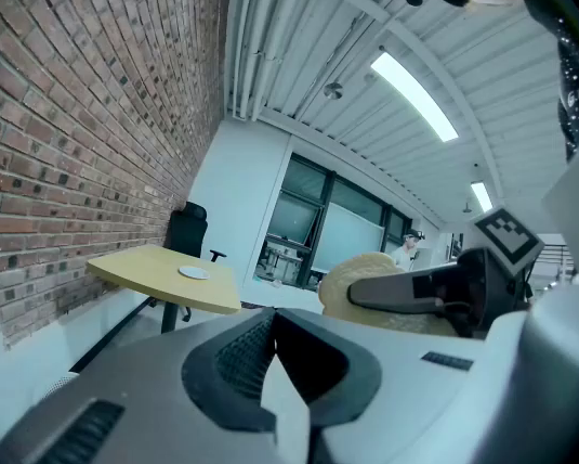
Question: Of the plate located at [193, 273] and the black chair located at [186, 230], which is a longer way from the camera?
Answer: The black chair is further away.

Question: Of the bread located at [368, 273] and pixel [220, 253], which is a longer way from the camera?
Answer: Pixel [220, 253] is further away.

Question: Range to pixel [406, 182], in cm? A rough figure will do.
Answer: 305cm from the camera.

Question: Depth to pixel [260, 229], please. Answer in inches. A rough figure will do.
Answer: It's about 89in away.

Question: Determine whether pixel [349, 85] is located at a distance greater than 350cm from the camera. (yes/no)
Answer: No

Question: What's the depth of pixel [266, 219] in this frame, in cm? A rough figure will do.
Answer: Around 228cm.

